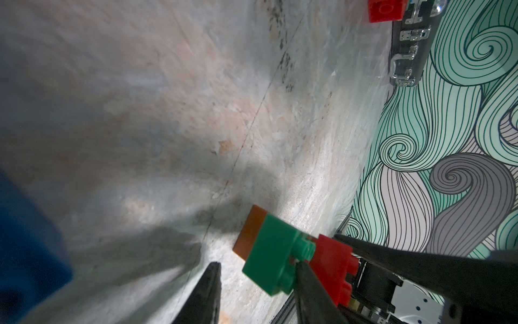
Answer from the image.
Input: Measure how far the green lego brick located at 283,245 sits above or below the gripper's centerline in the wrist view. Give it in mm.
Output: 13 millimeters up.
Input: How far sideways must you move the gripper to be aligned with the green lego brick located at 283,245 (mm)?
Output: 14 millimeters to the right.
